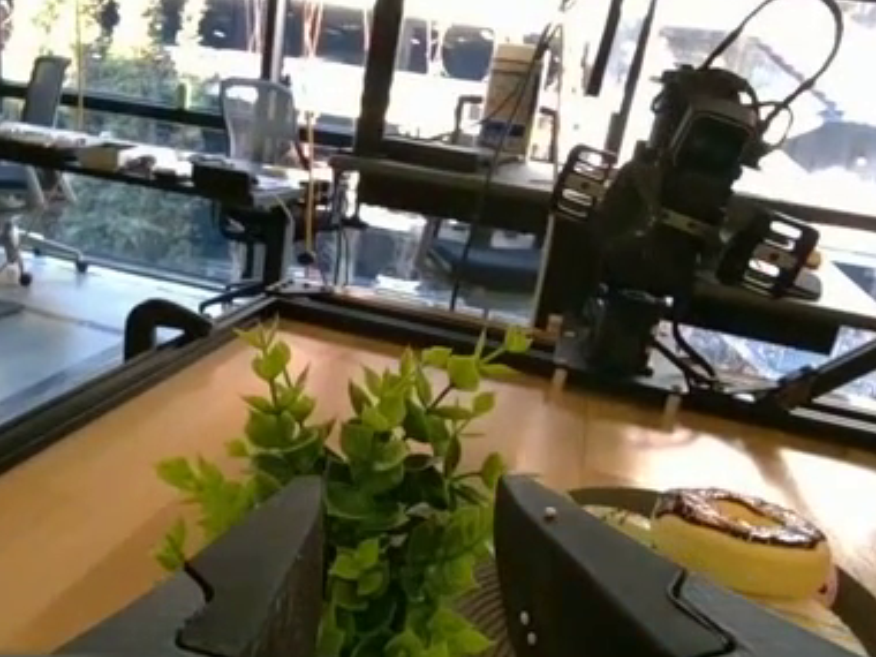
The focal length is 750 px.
Q1. Teleop check — nudging the hand 1.6 in forward, would it still be short of the plant at x=374, y=496? Format: JSON
A1. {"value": true}

